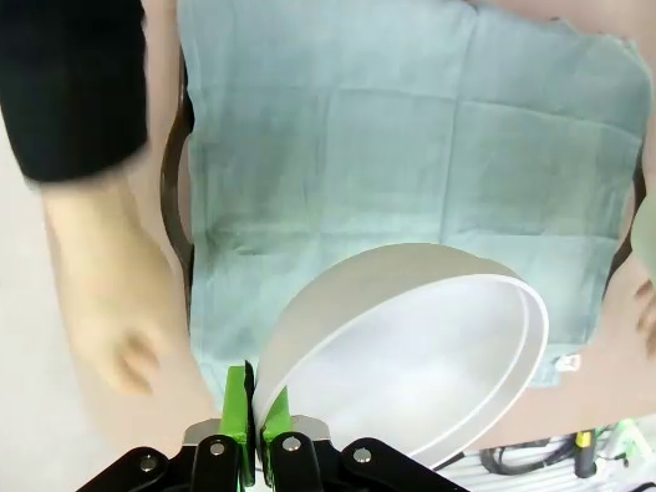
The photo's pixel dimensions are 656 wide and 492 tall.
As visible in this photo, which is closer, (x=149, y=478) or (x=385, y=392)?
(x=149, y=478)

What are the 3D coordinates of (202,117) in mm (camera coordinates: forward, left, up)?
(299, 87, 90)

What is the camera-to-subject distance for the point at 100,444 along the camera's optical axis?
152.3 centimetres

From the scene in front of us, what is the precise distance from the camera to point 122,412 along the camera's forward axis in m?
0.40

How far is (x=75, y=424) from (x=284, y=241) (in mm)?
1614

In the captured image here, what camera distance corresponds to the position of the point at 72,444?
1505 millimetres

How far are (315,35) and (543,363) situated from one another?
1.311 ft

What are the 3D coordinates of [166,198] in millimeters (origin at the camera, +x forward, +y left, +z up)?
(294, 110, 33)

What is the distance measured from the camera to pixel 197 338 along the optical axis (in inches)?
13.91

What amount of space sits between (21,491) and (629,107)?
2525 mm

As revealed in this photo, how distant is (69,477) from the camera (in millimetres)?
1585

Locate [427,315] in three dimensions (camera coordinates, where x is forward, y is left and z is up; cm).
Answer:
(17.0, -3.8, -2.6)

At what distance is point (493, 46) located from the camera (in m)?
0.31

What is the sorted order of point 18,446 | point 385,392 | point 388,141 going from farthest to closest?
point 18,446, point 388,141, point 385,392

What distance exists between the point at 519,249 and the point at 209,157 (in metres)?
0.28

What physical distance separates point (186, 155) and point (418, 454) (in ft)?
0.81

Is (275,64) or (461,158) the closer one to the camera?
(275,64)

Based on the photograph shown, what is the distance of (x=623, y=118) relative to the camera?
345 millimetres

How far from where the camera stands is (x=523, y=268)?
1.286 feet

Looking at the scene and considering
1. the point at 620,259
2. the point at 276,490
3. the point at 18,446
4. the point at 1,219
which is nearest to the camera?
the point at 276,490

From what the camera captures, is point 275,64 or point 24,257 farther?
point 24,257

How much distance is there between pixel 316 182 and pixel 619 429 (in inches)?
33.81

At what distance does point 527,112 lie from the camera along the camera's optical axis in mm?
337
